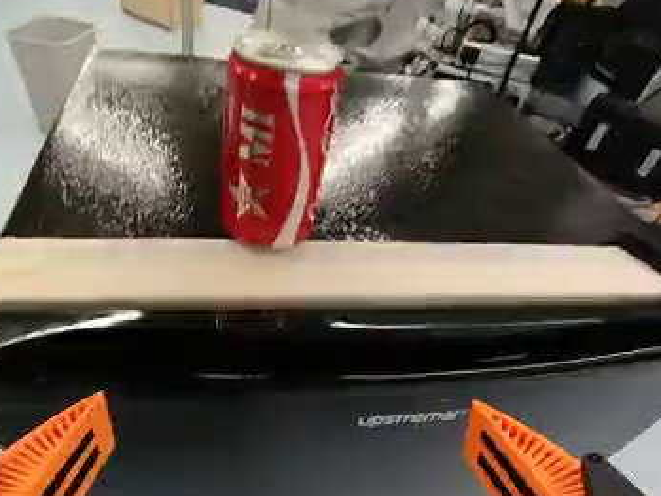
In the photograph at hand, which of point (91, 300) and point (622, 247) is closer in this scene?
point (91, 300)

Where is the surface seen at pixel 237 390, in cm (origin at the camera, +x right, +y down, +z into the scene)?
(-4.8, 7.4, 22.5)

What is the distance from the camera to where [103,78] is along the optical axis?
0.454 meters

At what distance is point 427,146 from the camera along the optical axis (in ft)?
1.468

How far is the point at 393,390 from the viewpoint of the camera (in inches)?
9.80

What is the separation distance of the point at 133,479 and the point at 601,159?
1.647 metres

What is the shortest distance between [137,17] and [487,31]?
252.2 cm

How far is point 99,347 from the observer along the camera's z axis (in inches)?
8.31

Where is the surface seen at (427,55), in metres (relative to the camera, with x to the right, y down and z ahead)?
(0.450, -0.906, 2.349)

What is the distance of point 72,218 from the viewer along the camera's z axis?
0.277 m

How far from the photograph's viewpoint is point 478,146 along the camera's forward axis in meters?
0.465

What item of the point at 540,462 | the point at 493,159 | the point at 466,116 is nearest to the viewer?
the point at 540,462

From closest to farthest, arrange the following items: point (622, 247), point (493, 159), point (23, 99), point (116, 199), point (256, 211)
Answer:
1. point (256, 211)
2. point (116, 199)
3. point (622, 247)
4. point (493, 159)
5. point (23, 99)

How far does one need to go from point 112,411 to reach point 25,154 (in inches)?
77.97

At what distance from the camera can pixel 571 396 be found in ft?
0.977

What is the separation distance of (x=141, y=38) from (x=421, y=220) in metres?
3.380

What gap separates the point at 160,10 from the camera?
10.748 ft

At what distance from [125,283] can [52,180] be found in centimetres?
12.6

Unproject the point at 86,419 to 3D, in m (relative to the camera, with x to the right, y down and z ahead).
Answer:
(-0.086, 0.060, 0.147)

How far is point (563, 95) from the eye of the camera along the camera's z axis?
306.9 cm

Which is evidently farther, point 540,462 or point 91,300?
point 91,300

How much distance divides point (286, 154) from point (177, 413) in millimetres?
147
